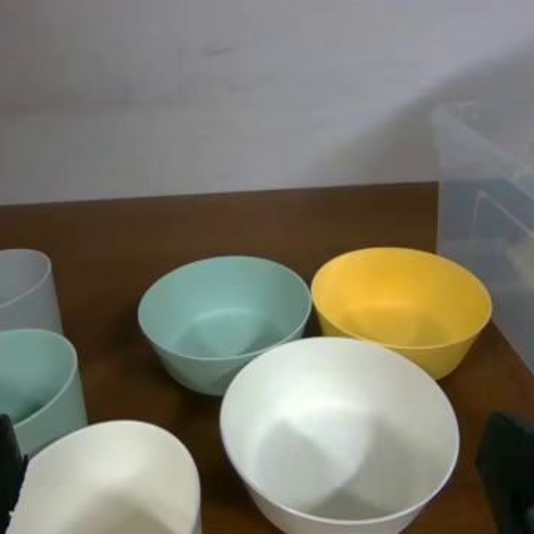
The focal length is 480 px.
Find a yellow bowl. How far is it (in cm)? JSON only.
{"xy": [399, 298], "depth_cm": 38.9}
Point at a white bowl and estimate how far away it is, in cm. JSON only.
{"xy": [340, 424], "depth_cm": 28.4}
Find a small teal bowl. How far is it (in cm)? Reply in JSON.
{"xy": [226, 309], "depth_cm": 39.3}
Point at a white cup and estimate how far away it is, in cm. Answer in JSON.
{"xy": [110, 482], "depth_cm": 24.0}
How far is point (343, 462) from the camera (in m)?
0.27
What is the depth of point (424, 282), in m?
0.38
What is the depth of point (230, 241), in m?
0.51
